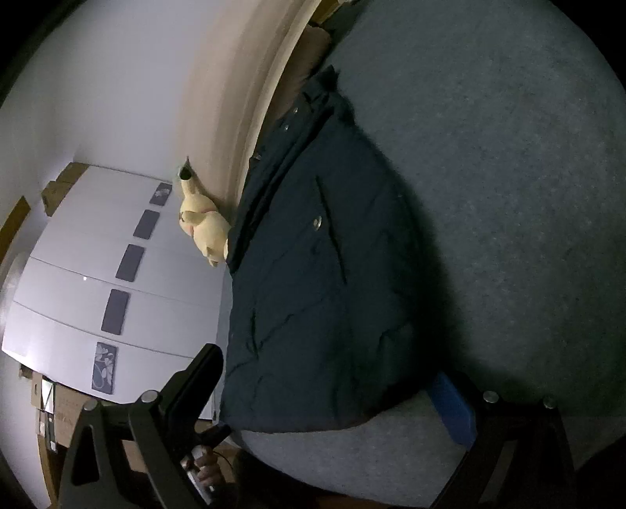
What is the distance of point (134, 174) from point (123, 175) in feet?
0.369

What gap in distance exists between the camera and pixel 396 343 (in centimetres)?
9.9

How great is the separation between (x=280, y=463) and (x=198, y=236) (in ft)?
2.483

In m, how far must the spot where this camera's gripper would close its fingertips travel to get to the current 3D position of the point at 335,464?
0.105

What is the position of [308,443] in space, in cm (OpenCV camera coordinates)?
(-0.5, 14.6, 17.4)

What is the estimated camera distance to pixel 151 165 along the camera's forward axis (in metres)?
1.600

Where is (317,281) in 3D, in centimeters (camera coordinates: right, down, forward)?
(0.3, 0.5, 17.8)

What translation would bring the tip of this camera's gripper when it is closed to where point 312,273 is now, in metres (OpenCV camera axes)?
(-0.003, -0.037, 0.059)

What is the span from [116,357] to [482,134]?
65.03 inches

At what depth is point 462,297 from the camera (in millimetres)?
100

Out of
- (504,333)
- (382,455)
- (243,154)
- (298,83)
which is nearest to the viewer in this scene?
(504,333)

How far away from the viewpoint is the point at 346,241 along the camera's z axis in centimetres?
16.7

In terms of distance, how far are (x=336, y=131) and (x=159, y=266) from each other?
5.298 feet

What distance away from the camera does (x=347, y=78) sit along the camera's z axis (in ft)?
0.938

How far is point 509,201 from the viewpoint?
0.082 m

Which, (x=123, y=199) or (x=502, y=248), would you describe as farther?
(x=123, y=199)

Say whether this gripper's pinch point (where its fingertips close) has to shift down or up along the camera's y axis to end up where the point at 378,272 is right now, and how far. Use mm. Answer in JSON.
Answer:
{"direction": "up", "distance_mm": 38}

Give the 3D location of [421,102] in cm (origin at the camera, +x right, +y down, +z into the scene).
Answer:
(8.5, -13.7, 14.2)

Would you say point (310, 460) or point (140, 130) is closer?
point (310, 460)

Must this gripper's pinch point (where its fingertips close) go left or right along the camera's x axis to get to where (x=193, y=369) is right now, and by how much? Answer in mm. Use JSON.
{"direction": "left", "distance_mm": 50}

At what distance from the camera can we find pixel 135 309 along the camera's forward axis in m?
1.214

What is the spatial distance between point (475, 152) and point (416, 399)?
13.8 centimetres

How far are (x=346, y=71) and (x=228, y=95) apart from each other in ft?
1.413

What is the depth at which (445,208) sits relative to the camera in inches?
4.63

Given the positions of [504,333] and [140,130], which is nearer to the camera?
[504,333]

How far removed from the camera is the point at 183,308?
4.580ft

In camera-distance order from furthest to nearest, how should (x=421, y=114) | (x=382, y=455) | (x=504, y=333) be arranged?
(x=421, y=114) → (x=382, y=455) → (x=504, y=333)
